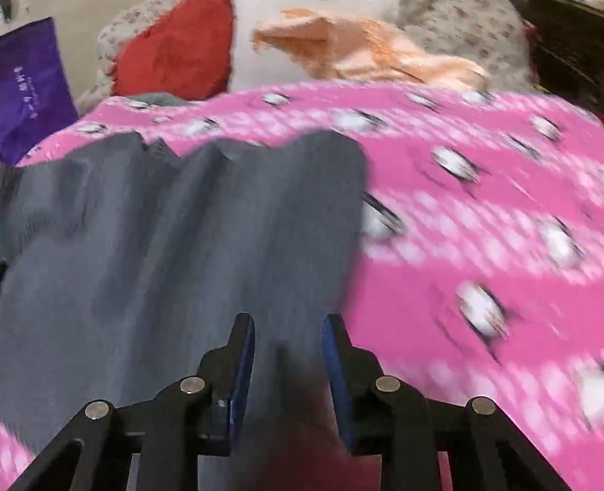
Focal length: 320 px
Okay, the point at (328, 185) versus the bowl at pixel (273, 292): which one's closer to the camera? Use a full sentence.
I don't see a bowl.
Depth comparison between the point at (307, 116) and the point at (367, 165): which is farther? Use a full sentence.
Of the point at (307, 116) and the point at (367, 165), the camera is farther from the point at (307, 116).
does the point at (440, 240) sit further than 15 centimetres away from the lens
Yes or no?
Yes
